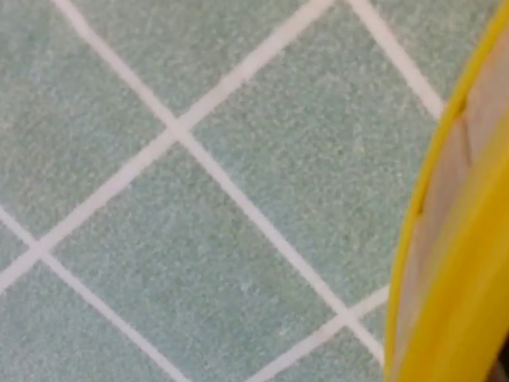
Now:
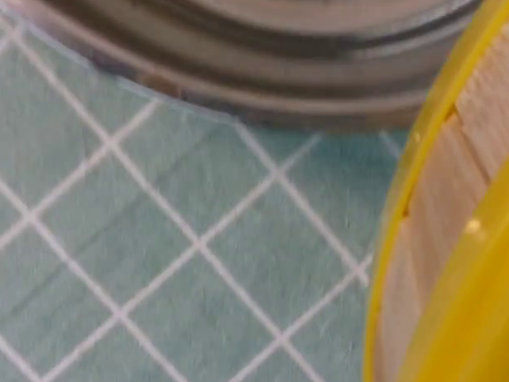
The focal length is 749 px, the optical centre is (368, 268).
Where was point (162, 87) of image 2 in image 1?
out of view
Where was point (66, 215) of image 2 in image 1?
out of view
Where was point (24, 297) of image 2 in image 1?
out of view
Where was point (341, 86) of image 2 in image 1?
out of view
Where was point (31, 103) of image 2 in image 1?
out of view
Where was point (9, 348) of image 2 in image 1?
out of view
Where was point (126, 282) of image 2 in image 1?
out of view
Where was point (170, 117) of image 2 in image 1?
out of view
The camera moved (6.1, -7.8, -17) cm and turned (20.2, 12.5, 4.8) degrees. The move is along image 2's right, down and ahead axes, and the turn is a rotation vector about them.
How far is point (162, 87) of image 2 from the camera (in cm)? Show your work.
In image 1: out of view, so can't triangulate
Depth: about 25.5 cm
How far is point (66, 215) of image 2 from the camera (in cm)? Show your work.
In image 1: out of view, so can't triangulate
Depth: about 27.9 cm
